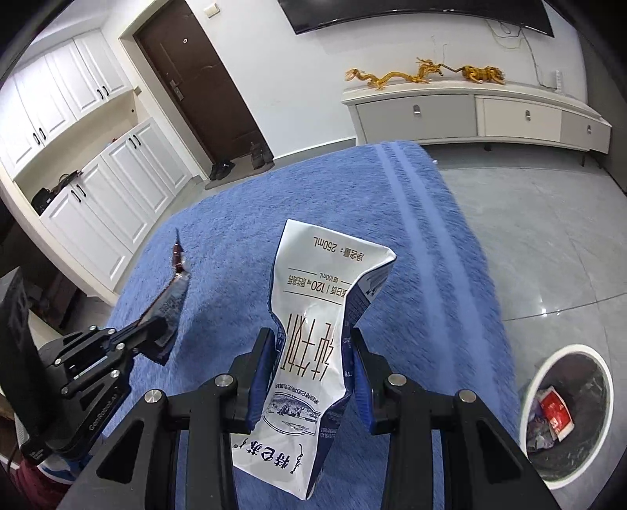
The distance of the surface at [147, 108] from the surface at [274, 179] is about 2.340 m.
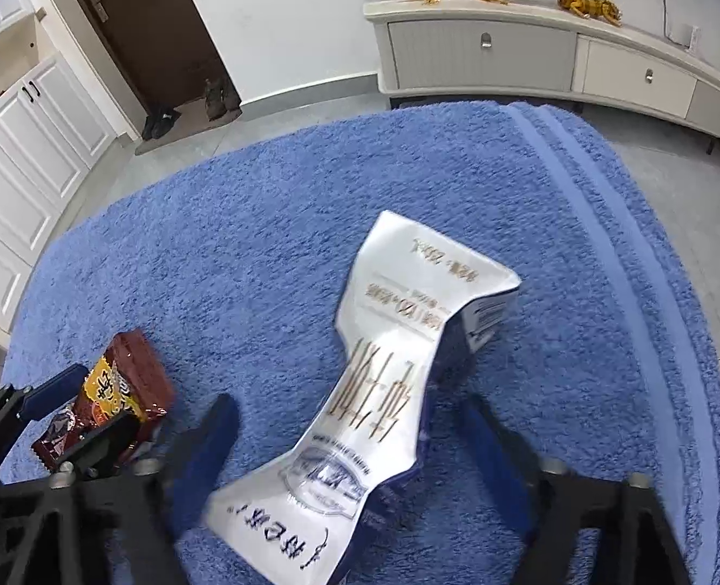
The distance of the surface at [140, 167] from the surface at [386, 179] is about 1.790 m.
